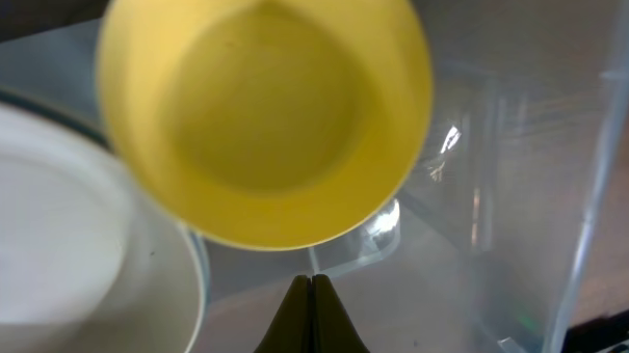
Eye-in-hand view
Query: Verify: the spot at (72, 63) has smaller depth from the camera than the spot at (586, 299).
Result: Yes.
Query: I need to know which of the spot at (82, 212) and the spot at (194, 100) is farther from the camera.
Result: The spot at (82, 212).
Query: How far off is the spot at (264, 70) from whoever took this picture?
Result: 16.6 centimetres.
